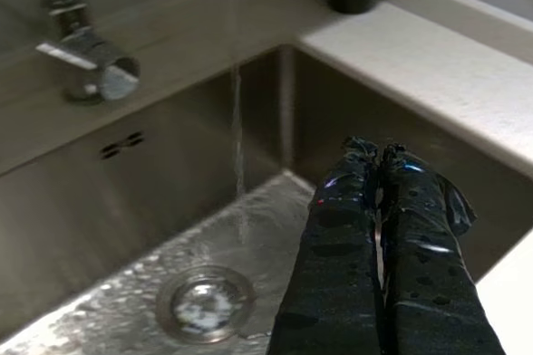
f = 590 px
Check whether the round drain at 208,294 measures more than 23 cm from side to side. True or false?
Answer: false
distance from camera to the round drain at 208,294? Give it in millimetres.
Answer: 720
